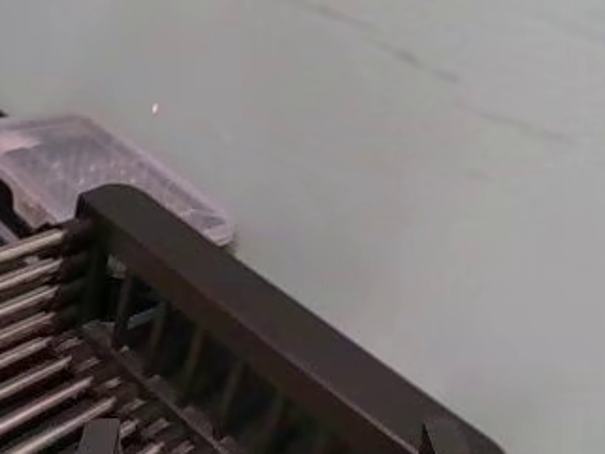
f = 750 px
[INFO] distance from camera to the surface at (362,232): 15 inches
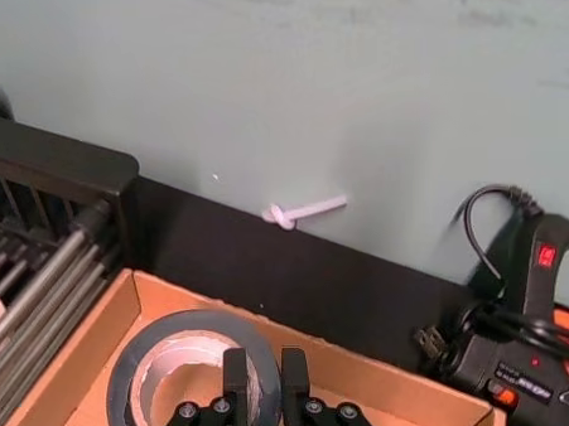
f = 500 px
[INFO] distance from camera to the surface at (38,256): 12 inches
